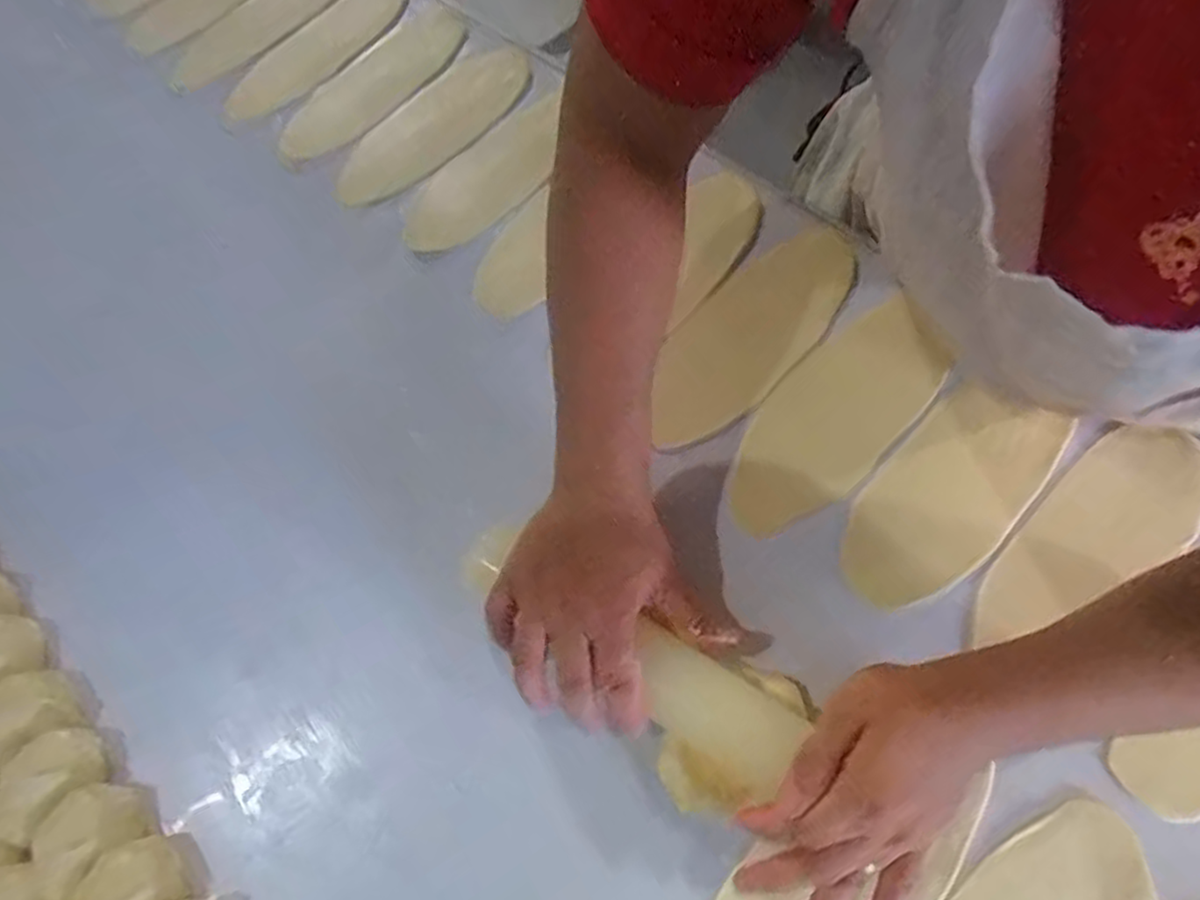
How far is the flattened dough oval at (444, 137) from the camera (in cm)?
65.6
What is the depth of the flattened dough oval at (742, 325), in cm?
54.1
